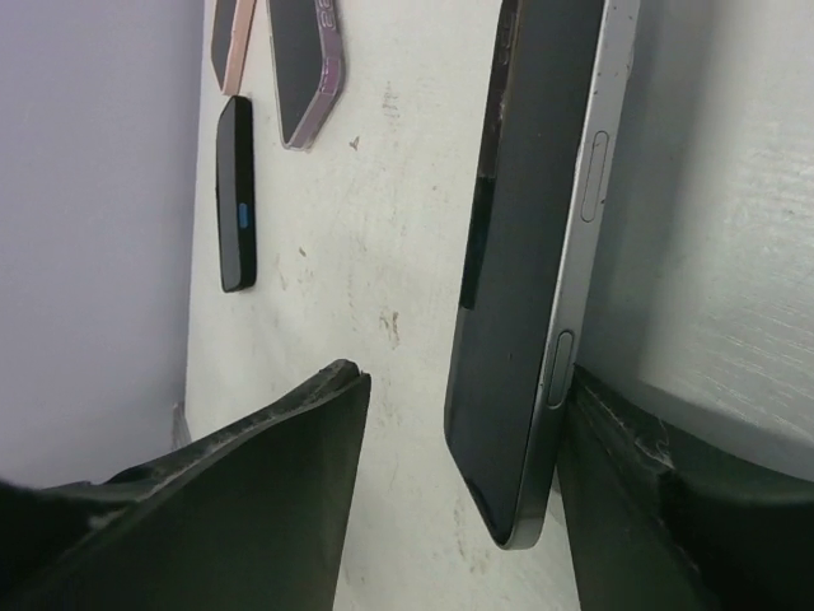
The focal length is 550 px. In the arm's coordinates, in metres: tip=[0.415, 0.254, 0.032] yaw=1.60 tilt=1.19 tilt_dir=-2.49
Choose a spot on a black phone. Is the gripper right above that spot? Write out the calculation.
Black phone: at (234, 124)
Spot straight below the gripper: (476, 370)
Error right in the picture ≈ -0.326 m
Error up in the picture ≈ 0.153 m
Picture right, in the arm's axes = (cos(yaw), sin(yaw)) = (cos(1.60), sin(1.60)) = (-0.029, 1.000)
Picture up, in the arm's axes = (-sin(yaw), cos(yaw)) = (-1.000, -0.029)
Move = error right × picture right + error up × picture up = -0.326 × (-0.029, 1.000) + 0.153 × (-1.000, -0.029) = (-0.144, -0.330) m
New position = tip + move = (0.415, 0.254) + (-0.144, -0.330) = (0.271, -0.076) m
Distance to move = √((-0.144)² + (-0.330)²) = 0.360 m
Lined up (within 0.02 m)? 0.360 ≥ 0.02, so no
